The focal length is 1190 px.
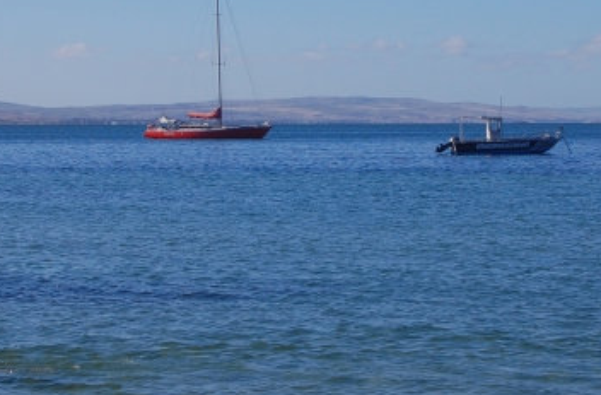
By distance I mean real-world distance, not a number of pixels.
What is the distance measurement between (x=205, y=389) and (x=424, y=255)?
18.5 m

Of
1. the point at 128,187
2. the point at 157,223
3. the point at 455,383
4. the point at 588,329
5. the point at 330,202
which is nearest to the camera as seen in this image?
the point at 455,383

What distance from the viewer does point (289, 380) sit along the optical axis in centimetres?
1924

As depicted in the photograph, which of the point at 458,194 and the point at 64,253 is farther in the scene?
the point at 458,194

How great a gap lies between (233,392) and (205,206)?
39.7m

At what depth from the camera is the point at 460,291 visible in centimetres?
2848

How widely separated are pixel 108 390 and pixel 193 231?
85.3 ft

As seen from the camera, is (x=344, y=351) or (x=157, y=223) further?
(x=157, y=223)

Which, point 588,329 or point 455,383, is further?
point 588,329

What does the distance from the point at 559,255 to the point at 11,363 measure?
19.9m

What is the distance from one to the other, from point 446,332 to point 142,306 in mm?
7134

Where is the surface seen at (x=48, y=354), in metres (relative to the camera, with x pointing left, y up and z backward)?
(4.45, -2.77, -21.43)

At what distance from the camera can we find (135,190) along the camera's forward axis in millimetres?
71673

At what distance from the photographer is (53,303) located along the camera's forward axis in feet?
88.6

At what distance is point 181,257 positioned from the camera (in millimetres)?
36381

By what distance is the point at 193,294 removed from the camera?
28.2 m

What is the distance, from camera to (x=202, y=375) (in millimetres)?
19671

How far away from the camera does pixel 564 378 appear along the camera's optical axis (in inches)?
750

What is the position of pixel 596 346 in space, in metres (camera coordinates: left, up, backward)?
(-5.35, -2.68, -21.59)

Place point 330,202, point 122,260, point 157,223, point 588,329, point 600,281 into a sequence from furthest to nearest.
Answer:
point 330,202 → point 157,223 → point 122,260 → point 600,281 → point 588,329

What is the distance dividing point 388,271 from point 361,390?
1436cm

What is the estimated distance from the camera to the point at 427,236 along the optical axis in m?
42.2

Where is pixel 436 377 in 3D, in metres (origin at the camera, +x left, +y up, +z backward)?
(-2.18, -2.88, -19.31)
